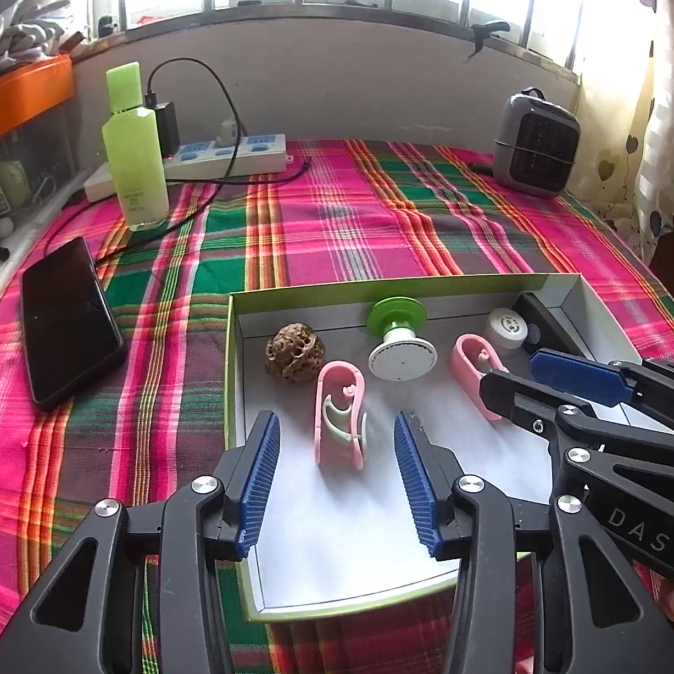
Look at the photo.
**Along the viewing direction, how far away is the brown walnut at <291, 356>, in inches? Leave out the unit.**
6.1

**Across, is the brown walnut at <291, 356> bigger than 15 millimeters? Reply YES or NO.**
YES

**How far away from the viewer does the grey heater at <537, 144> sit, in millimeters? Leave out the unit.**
318

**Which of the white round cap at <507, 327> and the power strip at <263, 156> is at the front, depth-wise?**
white round cap

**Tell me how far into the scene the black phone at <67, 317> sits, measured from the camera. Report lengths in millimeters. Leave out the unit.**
180

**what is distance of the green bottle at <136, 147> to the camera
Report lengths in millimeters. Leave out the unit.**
212

